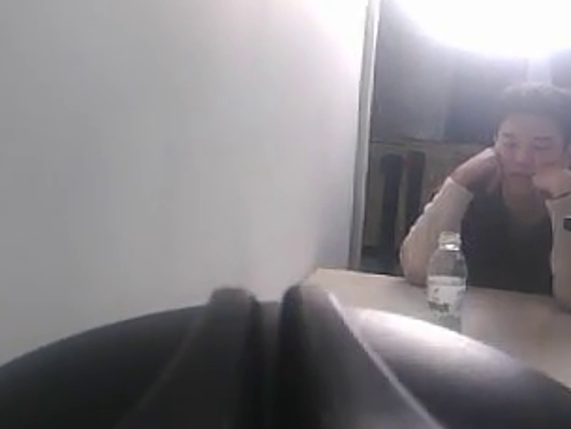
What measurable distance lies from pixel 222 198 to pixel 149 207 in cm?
18.6

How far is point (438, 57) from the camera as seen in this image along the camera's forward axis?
304.8cm

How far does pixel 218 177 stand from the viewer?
1.023m

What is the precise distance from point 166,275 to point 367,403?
86.1 centimetres

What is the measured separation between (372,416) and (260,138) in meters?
1.053

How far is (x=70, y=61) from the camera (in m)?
0.682

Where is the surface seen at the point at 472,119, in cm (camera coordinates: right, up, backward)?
(62.1, 31.6, -306.8)

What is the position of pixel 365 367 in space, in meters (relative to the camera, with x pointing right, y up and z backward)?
(0.008, -0.016, -0.095)

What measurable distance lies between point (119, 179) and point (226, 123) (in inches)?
9.68

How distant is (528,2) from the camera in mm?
3015

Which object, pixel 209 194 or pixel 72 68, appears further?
pixel 209 194

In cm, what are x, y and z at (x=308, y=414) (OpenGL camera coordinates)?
(0.2, -2.0, -9.2)

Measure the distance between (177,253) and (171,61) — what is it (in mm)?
205

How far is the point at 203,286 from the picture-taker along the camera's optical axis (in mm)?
1060

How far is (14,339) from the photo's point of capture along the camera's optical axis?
68.4 centimetres

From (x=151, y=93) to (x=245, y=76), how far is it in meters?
0.239

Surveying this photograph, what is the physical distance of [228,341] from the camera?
10.0 centimetres

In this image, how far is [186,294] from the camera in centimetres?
101.0

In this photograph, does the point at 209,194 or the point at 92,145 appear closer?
the point at 92,145

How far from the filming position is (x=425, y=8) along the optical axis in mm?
3042
